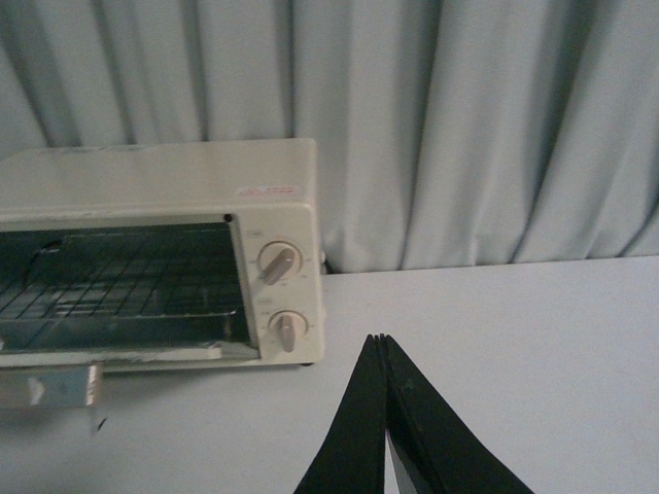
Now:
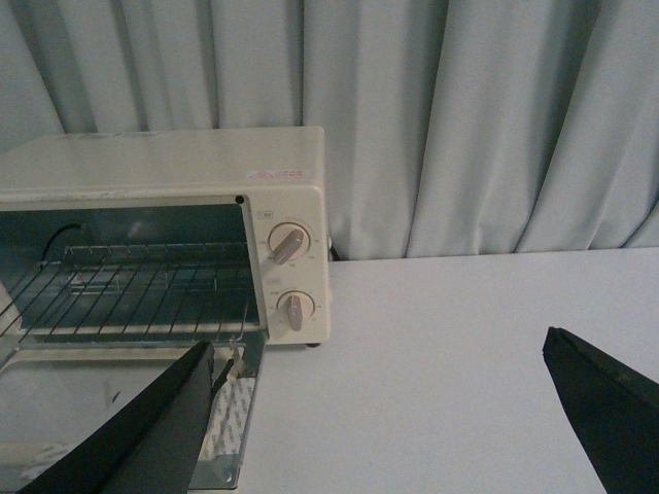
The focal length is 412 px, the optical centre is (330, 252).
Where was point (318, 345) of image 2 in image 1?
[312, 364]
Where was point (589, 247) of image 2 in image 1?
[586, 257]
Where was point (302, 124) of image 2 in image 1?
[293, 131]
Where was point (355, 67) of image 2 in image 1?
[347, 77]
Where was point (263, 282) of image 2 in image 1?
[253, 302]
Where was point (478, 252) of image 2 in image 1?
[474, 263]
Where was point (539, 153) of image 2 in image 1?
[535, 162]
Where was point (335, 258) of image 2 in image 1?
[328, 271]
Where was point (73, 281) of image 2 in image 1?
[59, 300]
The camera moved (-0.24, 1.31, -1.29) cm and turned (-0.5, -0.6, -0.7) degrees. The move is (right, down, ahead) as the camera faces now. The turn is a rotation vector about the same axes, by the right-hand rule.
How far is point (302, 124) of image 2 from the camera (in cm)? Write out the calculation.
Same point in image 1: (293, 131)
Lens distortion: small
Corrected for the turn = (293, 131) rotated by (0.5, 0.6, 0.7) degrees = (299, 127)
Parallax in x = 299 - 302 = -3 px, too small to triangulate
Estimated depth ≈ 50.5 cm
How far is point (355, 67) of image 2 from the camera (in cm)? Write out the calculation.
Same point in image 1: (347, 77)
Lens distortion: small
Corrected for the turn = (347, 77) rotated by (0.5, 0.6, 0.7) degrees = (354, 73)
Parallax in y = 73 - 67 = 6 px, too small to triangulate
Estimated depth ≈ 46.1 cm
